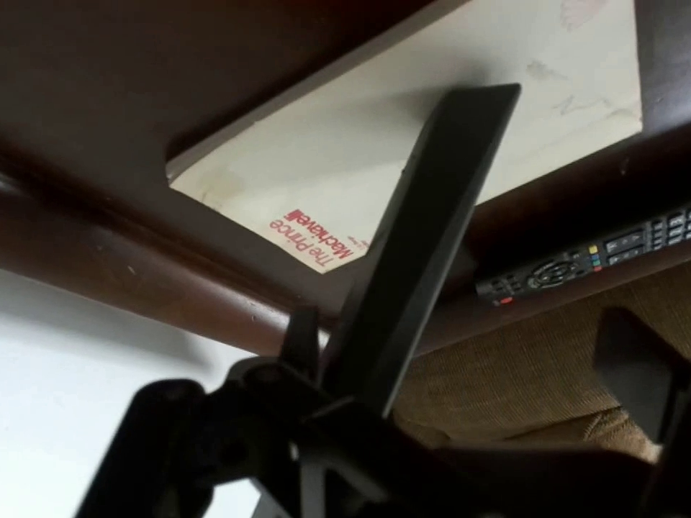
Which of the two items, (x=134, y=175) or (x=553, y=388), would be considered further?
(x=553, y=388)

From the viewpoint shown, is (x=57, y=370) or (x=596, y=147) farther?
(x=57, y=370)

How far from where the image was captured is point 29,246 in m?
0.23

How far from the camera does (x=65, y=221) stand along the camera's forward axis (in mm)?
240

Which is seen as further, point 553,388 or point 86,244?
point 553,388

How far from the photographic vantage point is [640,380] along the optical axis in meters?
0.13

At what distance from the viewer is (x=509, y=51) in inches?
7.87

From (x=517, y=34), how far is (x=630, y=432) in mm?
540

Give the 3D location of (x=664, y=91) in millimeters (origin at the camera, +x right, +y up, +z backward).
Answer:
(146, 77, -240)

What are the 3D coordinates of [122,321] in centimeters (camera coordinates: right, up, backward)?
(-17.5, -4.9, -41.8)

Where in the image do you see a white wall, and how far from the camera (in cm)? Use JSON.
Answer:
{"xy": [21, 388], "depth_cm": 35.0}

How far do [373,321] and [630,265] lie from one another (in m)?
0.25

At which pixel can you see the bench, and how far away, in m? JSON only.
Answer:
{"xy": [37, 101], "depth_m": 0.195}

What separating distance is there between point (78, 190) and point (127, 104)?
0.06m

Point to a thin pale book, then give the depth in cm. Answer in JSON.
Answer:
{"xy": [353, 144], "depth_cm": 23.3}

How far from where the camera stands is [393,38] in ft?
0.62

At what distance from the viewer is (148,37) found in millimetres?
178

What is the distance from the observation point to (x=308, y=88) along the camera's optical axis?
0.20m

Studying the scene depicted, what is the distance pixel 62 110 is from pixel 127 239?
76 mm

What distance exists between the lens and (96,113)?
0.20 meters

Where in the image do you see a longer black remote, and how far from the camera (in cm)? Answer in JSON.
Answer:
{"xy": [640, 237], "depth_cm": 30.9}
